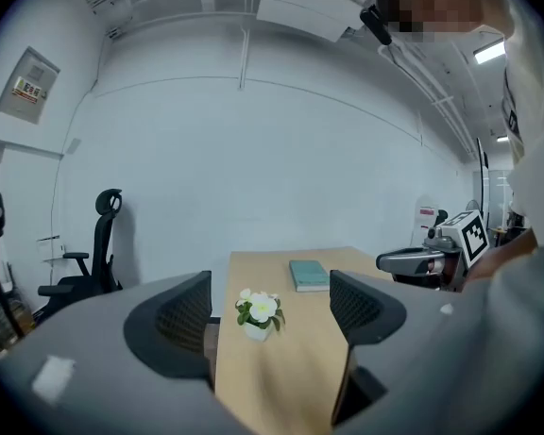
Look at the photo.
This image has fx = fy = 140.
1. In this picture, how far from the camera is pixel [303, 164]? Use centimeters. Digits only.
102.5
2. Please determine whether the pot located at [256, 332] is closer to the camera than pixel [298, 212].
yes
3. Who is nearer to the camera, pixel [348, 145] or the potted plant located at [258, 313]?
potted plant located at [258, 313]
